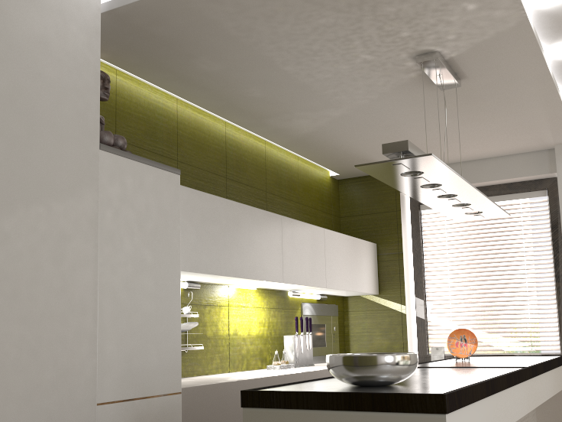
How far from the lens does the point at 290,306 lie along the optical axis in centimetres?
499

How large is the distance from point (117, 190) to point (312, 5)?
1.12m

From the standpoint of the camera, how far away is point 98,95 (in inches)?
108

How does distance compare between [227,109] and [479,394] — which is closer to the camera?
[479,394]

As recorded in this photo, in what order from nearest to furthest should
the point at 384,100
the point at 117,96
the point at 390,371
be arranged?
the point at 390,371 < the point at 117,96 < the point at 384,100

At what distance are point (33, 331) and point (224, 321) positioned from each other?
197 centimetres

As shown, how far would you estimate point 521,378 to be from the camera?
2.88 meters

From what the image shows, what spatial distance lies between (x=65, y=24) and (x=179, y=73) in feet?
3.22

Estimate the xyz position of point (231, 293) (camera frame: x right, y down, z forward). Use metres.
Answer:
(-0.31, 0.52, 4.30)

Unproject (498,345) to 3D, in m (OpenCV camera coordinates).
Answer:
(1.73, 1.07, 5.38)

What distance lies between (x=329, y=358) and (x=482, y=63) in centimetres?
200

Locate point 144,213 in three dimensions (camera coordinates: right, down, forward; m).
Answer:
(-0.59, 0.01, 2.91)

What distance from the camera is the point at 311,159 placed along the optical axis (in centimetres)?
533

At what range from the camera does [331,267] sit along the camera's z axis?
490 cm

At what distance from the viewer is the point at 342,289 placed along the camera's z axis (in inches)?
198

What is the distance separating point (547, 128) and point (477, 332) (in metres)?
1.74

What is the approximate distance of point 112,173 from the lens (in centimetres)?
276

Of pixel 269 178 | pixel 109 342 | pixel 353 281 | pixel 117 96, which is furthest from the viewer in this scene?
pixel 353 281

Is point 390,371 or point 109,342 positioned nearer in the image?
point 390,371

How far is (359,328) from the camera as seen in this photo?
5750 millimetres

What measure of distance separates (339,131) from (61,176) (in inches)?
97.8

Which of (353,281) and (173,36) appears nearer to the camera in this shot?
(173,36)

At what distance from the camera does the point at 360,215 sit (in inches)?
232
